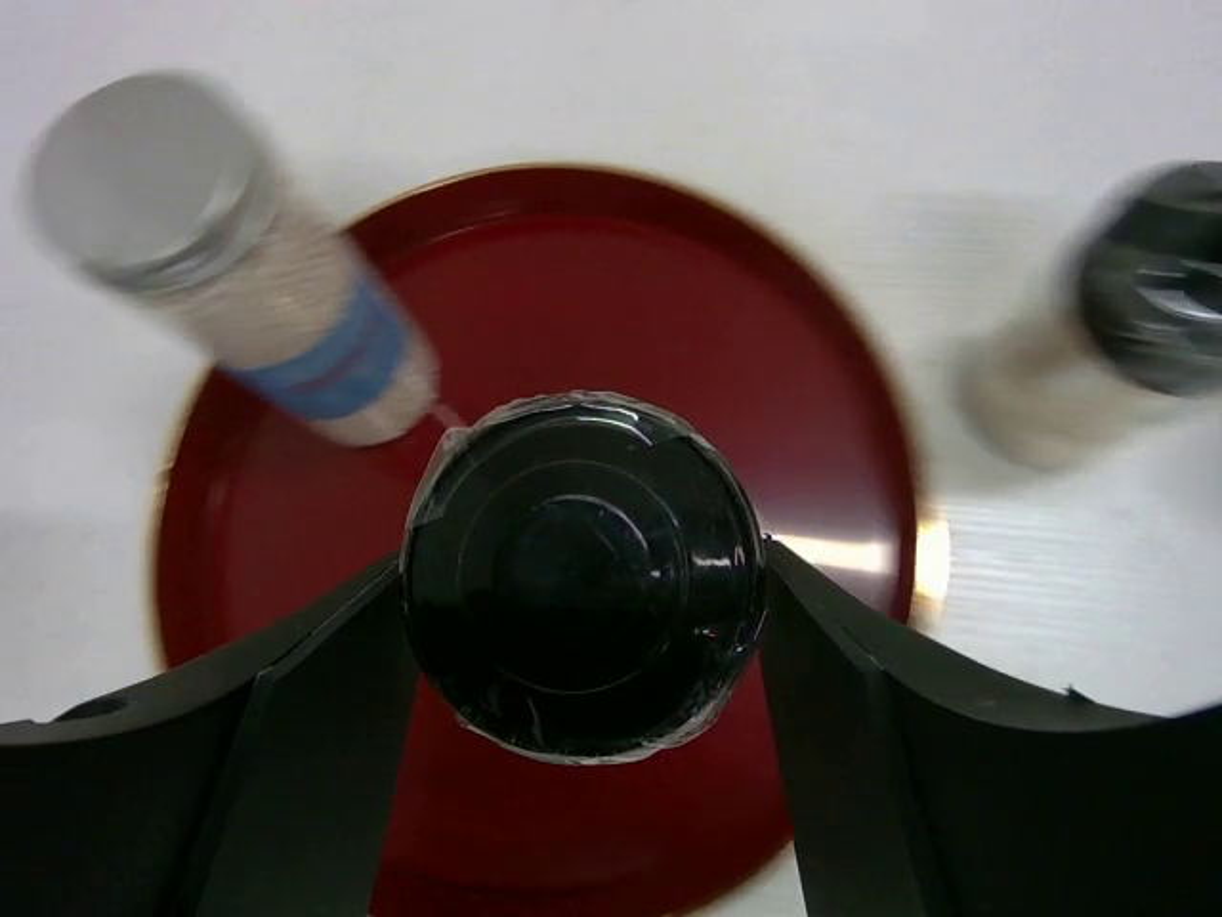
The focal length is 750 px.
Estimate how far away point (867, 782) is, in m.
0.079
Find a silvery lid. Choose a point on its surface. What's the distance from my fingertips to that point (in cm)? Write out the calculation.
Where the fingertips would meet: at (589, 562), depth: about 14.9 cm
Silvery lid: at (149, 176), depth: about 18.4 cm
Forward = object depth - fingertip depth = 18.4 - 14.9 = 3.5 cm
Right of the fingertips: about -11.0 cm
Down from the fingertips: about -9.1 cm
Total distance = sqrt(forward^2 + right^2 + down^2) = sqrt(3.5^2 + (-11.0)^2 + (-9.1)^2) = 14.7 cm
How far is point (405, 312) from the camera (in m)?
0.335
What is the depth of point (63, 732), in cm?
6.2
